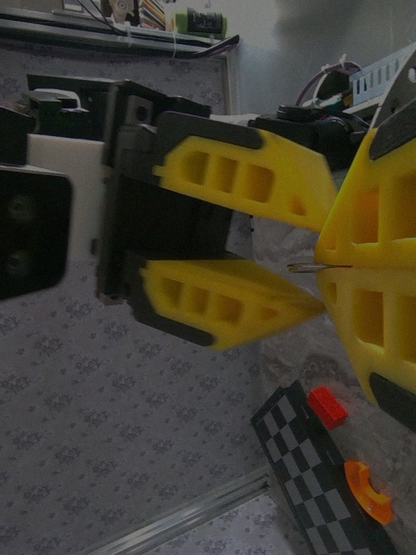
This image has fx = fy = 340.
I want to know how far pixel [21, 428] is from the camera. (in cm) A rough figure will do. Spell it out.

sixty-four centimetres

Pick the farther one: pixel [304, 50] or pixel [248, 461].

pixel [248, 461]

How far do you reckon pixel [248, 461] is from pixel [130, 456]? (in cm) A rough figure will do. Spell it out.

thirty-two centimetres

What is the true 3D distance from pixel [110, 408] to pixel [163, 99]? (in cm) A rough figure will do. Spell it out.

sixty-nine centimetres

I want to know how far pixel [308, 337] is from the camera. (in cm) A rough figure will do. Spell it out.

sixty centimetres

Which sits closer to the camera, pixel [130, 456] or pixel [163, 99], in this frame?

pixel [163, 99]

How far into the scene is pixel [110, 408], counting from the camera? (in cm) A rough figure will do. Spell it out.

seventy-one centimetres

